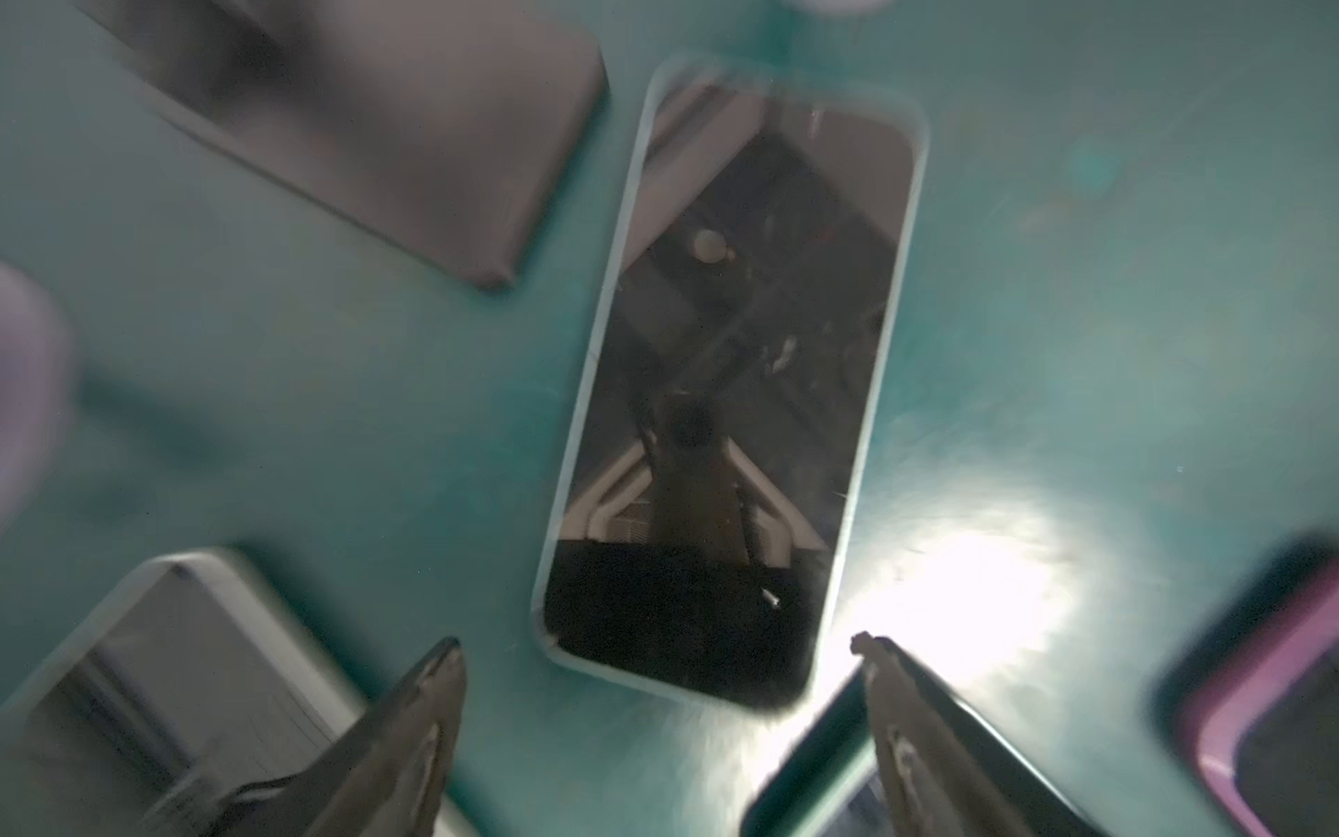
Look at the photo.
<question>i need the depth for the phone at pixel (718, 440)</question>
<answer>It's roughly 12.5 centimetres from the lens.</answer>
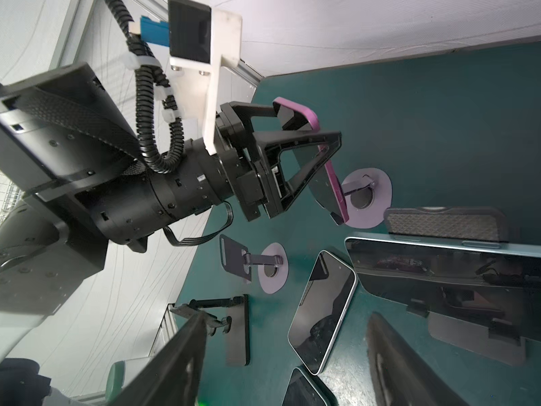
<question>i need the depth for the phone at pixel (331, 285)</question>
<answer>It's roughly 32.3 centimetres from the lens.</answer>
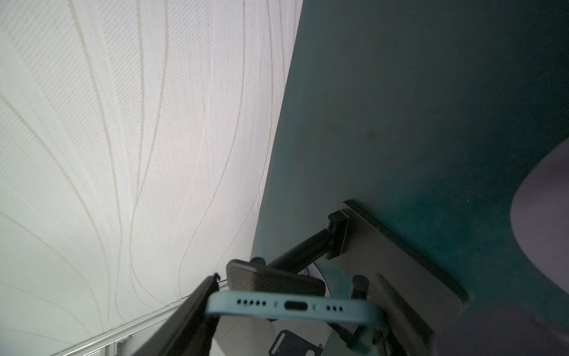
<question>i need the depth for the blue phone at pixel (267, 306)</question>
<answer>It's roughly 7.1 centimetres from the lens.</answer>
